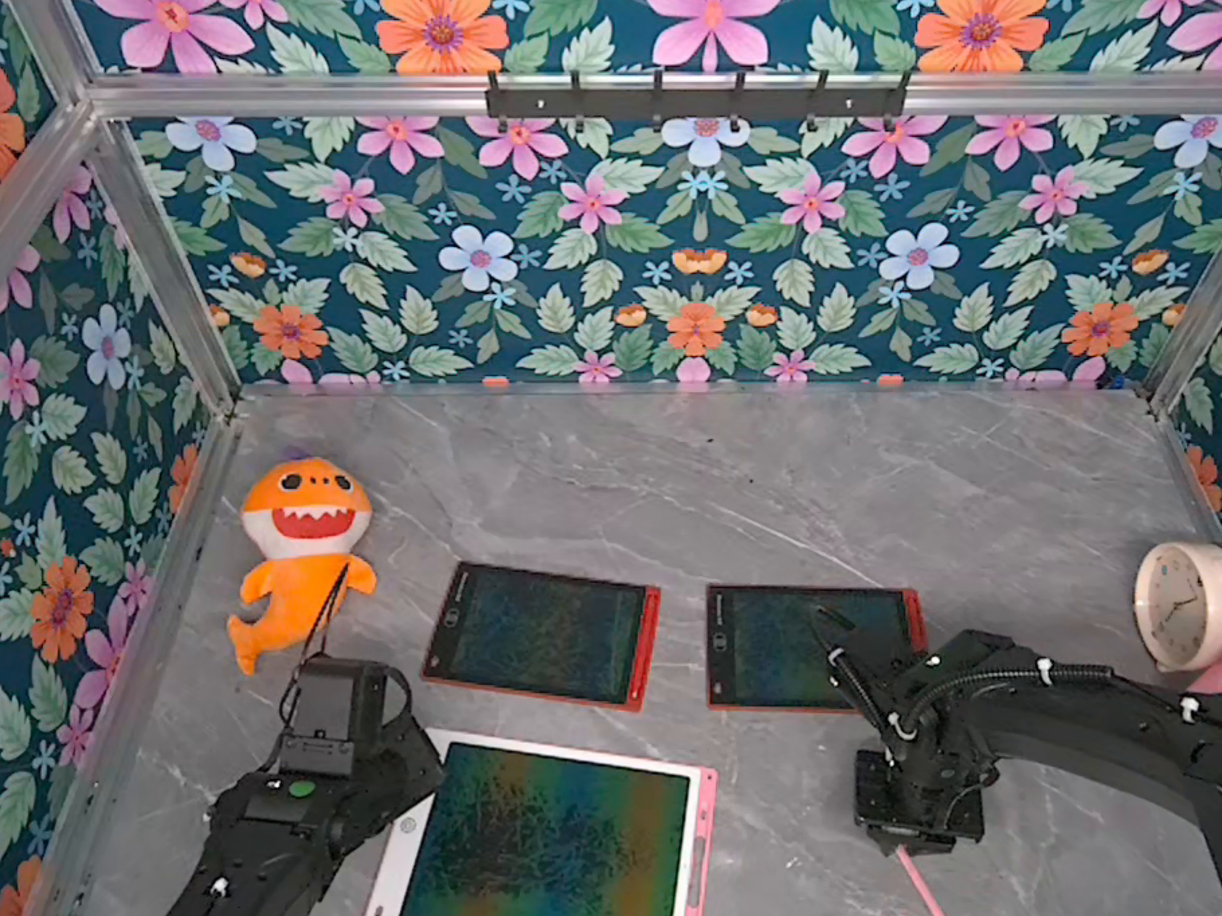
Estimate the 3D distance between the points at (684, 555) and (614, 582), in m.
0.084
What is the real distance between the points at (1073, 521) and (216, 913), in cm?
93.6
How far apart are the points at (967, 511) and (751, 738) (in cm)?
38.0
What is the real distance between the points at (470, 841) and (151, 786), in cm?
31.2
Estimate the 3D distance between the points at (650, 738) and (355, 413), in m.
0.560
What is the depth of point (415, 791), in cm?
78.4
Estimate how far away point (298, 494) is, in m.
1.012
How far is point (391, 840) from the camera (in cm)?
87.5
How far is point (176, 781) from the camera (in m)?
0.919
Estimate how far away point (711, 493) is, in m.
1.129
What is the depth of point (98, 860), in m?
0.892
